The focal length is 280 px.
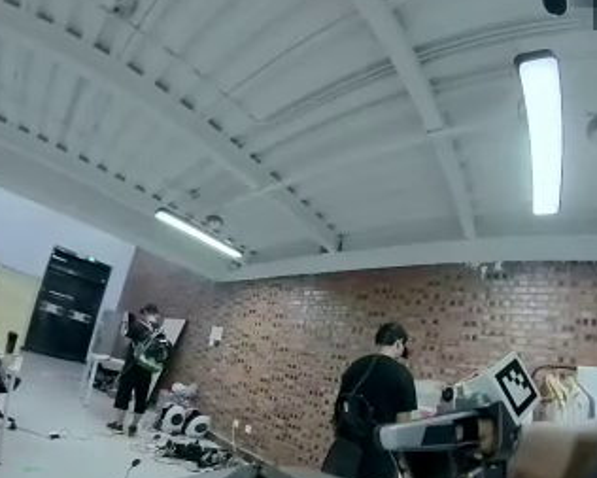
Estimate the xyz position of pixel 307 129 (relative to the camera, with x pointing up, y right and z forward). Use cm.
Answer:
(85.1, 7.6, 227.8)

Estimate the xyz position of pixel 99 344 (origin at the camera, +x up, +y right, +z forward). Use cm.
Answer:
(-249.8, -514.2, 590.3)

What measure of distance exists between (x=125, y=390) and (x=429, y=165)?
3.799 meters

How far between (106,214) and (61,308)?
4.959 meters

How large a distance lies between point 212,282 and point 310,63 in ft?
12.894

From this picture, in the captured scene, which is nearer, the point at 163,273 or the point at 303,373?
the point at 303,373

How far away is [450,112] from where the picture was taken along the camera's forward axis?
1874 mm

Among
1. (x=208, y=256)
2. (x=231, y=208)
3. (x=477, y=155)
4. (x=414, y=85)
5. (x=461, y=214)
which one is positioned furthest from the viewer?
(x=208, y=256)

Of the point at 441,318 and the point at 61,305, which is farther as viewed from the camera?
the point at 61,305

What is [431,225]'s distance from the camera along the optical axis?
3048mm

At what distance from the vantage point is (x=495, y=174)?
221.8 cm

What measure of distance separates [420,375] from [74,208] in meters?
4.356

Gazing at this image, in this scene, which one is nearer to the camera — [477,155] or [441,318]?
[477,155]

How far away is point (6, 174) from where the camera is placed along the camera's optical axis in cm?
251.0

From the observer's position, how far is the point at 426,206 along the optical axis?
283.9cm

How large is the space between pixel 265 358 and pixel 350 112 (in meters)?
2.850

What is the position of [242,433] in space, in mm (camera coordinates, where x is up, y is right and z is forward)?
(-2427, -656, 2978)

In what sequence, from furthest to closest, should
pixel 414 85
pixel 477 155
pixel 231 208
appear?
pixel 231 208, pixel 477 155, pixel 414 85

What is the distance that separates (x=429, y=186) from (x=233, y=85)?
178.5 centimetres

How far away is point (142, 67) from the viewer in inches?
72.13

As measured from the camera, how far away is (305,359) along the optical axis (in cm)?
306.7

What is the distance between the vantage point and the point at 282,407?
9.524ft

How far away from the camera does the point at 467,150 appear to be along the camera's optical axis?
6.887 feet
